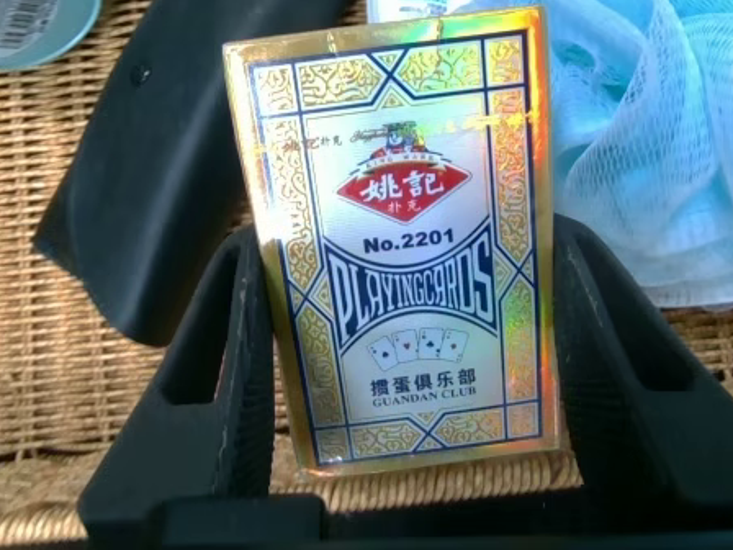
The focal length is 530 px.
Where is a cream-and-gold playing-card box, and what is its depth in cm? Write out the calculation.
Pixel: (396, 239)
Edges: (380, 23), (433, 464)
Size in the image = √((433 − 380)² + (464 − 23)²) = 444 px
True size ≈ 9.0 cm
Distance from the camera = focal length × true size / size in the image = 530 × 9.0 / 444 = 10.7 cm
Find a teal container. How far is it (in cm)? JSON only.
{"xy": [4, 10], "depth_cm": 18.1}
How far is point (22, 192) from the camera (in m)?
0.22
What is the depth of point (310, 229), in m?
0.10
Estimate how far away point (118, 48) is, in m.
0.22
